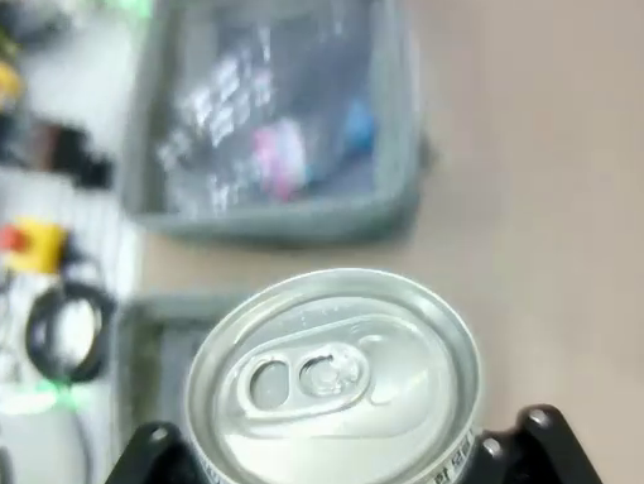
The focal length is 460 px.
Q1. Estimate how far from the lens pixel (226,0) is. Give it in cm. Number only.
A1. 44.8

Q2. Tell me which of pixel (340,119) and pixel (105,109) is more distant from the lens.
A2. pixel (105,109)

Q3. Depth of pixel (380,483) from the viewer? Give it in cm. Number only.
A3. 7.5

Q4. Report the depth value at pixel (197,172). Give it in cm. Number only.
A4. 41.3

